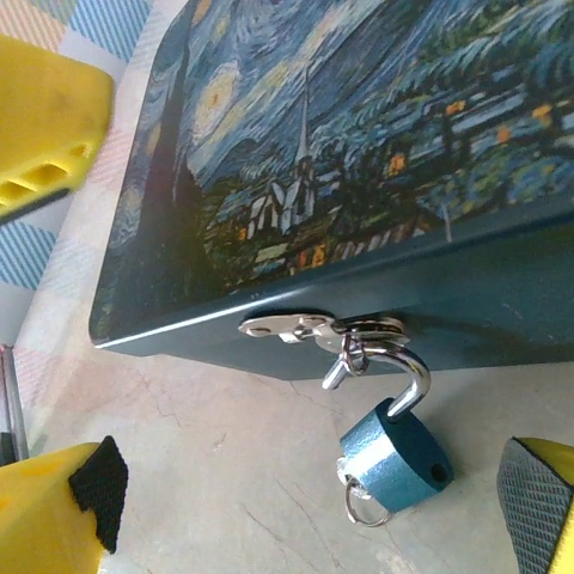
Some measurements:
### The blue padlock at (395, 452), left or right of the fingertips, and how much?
right: 0.021 meters

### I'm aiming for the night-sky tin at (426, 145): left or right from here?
right

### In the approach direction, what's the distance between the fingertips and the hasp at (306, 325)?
approximately 0.005 meters

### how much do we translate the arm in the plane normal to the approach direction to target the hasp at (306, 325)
left: 0.000 meters, then up: 0.029 meters

